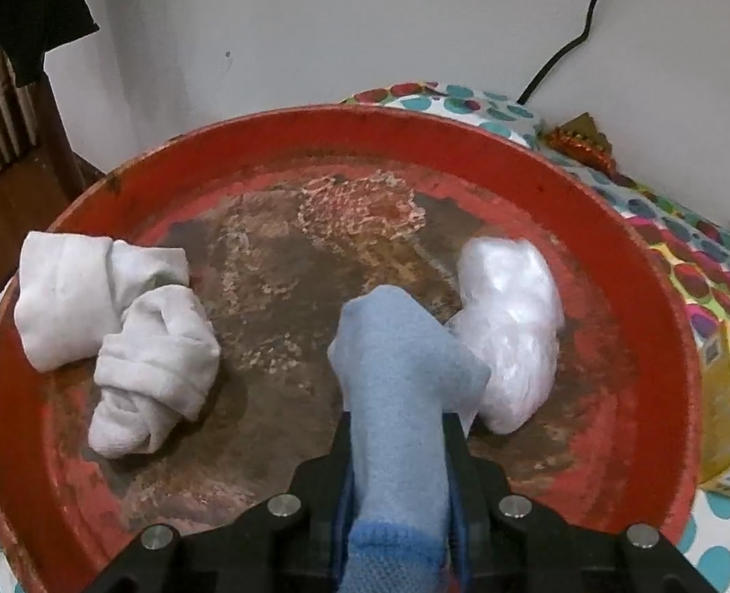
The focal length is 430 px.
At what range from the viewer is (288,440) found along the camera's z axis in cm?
15.4

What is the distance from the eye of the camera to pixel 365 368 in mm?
107

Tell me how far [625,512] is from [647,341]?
0.08 metres

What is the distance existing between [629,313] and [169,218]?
0.27 metres

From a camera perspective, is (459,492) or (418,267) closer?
(459,492)

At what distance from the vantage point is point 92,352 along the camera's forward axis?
16.0 centimetres

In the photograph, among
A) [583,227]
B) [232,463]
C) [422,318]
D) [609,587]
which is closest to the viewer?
[609,587]

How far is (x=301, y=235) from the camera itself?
0.24m

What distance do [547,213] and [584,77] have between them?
16.0 cm

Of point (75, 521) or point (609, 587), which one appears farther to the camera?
point (75, 521)

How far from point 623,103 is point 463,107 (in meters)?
0.14

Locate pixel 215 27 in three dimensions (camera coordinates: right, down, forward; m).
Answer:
(-0.235, -0.408, 0.522)

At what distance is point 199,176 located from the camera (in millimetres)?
262

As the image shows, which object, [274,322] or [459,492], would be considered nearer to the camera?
[459,492]

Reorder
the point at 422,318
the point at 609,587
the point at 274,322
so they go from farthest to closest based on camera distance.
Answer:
the point at 274,322 > the point at 422,318 > the point at 609,587

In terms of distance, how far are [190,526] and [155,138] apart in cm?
94.9

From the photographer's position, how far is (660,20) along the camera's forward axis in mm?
213

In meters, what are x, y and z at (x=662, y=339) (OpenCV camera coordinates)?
(0.132, 0.018, 0.155)

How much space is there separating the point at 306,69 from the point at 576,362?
466mm

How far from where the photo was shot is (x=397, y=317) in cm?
11.7

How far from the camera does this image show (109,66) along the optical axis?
0.81m

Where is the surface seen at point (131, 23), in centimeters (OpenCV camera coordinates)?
(-50.0, -57.1, 64.8)

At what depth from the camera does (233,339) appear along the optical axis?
0.19 metres
